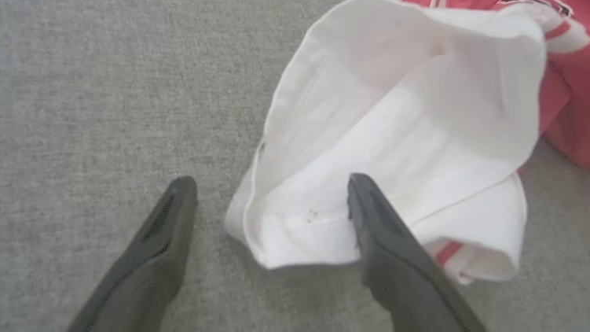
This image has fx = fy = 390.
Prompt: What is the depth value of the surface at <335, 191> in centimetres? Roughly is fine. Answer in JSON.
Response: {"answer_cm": 11}

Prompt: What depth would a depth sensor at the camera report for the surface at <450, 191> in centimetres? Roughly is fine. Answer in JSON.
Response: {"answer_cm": 12}

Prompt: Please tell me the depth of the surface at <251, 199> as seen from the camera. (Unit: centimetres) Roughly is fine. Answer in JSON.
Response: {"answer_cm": 9}

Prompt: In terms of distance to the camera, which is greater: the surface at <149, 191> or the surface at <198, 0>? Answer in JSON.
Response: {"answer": "surface at <198, 0>"}

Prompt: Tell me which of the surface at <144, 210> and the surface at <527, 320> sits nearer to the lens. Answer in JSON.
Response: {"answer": "surface at <144, 210>"}

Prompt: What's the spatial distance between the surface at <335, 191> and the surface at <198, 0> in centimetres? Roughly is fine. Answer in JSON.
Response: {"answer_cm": 9}

